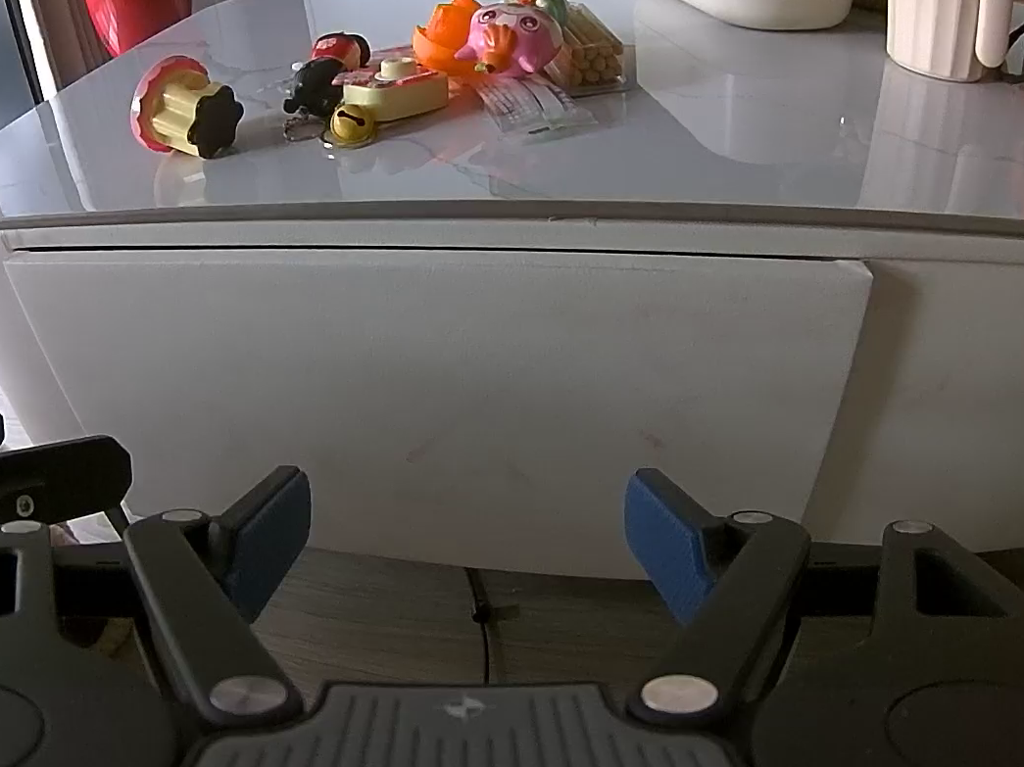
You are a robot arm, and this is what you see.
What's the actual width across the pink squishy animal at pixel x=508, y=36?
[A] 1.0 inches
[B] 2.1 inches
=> [B] 2.1 inches
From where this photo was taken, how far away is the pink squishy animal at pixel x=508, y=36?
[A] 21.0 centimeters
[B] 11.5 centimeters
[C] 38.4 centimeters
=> [C] 38.4 centimeters
